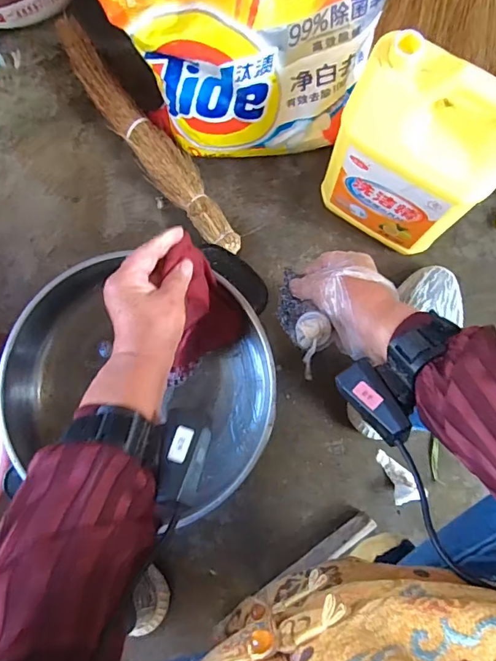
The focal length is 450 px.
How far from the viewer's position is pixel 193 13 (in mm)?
484

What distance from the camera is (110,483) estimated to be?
0.963ft

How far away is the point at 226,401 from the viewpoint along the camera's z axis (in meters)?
0.58

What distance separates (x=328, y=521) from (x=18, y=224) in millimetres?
648

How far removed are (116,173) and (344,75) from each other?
0.36 m

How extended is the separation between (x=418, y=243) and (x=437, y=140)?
0.17m

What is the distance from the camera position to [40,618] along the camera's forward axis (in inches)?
9.17

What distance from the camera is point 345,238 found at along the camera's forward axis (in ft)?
2.27

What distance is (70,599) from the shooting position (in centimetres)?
24.6

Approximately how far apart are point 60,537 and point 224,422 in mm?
317

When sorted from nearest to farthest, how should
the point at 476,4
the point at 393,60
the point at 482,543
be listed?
1. the point at 482,543
2. the point at 393,60
3. the point at 476,4

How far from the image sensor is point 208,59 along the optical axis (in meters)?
0.51

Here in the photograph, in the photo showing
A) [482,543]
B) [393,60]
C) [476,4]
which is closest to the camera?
[482,543]

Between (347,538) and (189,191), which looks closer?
(347,538)

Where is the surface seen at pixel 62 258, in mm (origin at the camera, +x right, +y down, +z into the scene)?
(-290, -113, 707)

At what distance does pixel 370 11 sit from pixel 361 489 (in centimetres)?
57.3

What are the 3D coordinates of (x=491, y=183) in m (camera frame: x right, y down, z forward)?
(0.243, -0.147, 0.465)

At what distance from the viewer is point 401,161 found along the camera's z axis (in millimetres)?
478

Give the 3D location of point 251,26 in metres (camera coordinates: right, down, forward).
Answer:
(0.003, -0.308, 0.469)

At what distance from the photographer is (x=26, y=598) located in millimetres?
238

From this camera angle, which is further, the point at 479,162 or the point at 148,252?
the point at 479,162

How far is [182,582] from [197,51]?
67.0cm

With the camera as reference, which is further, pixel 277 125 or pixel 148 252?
pixel 277 125
